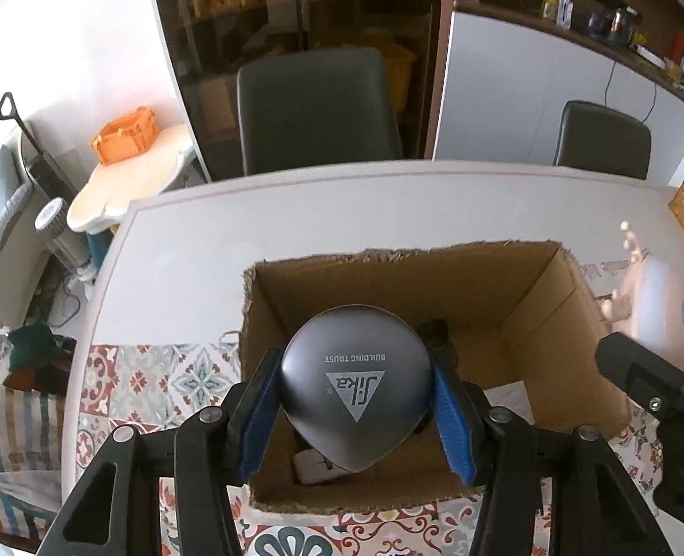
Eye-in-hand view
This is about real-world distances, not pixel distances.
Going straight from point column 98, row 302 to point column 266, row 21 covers 896mm.
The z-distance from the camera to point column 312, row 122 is 703mm.
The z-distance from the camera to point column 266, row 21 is 705mm.
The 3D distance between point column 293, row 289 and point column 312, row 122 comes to 625mm.
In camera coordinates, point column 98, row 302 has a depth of 373mm.
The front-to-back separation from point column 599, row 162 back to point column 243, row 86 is 129mm.
